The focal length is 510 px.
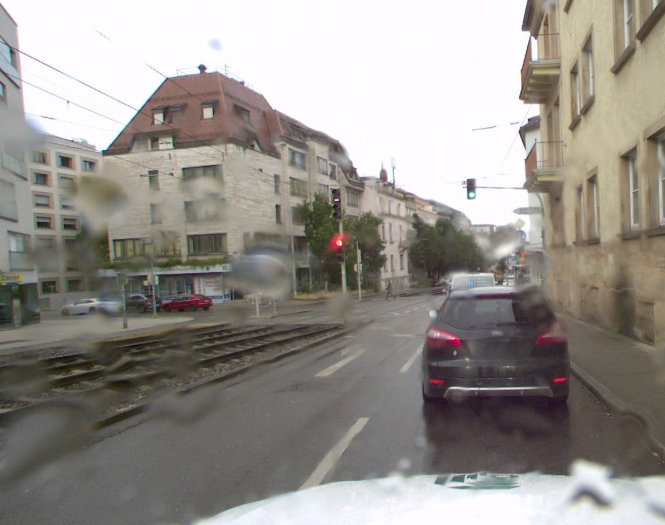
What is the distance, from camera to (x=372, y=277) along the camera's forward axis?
7413 centimetres

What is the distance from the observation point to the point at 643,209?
29.7ft

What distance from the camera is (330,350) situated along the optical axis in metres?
12.6

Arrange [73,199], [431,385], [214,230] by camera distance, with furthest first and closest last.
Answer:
1. [73,199]
2. [214,230]
3. [431,385]

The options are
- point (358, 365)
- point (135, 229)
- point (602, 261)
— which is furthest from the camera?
point (135, 229)

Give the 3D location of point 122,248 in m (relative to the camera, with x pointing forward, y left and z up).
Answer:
(57.07, 19.20, 1.24)

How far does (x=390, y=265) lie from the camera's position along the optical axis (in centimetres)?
7660

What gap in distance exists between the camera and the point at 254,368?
10017 mm

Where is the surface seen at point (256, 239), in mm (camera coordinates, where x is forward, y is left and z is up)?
(54625, 6739, 2219)

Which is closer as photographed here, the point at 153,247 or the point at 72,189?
the point at 153,247

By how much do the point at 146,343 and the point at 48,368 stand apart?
5542 millimetres

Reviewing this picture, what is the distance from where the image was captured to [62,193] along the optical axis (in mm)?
80945

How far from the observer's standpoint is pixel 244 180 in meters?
52.7

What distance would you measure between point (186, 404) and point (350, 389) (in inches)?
84.1

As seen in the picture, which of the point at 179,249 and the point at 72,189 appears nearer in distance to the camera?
the point at 179,249

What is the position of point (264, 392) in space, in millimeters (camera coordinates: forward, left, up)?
(7921, 888, -1886)

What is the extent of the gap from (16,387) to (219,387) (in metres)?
3.45

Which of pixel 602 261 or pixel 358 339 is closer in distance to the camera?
pixel 602 261

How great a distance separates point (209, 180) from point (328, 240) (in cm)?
1194

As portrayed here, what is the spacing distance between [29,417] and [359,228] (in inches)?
2295

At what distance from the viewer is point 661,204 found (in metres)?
8.63

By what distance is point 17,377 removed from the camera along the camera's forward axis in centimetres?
1198

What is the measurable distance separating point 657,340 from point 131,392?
922cm
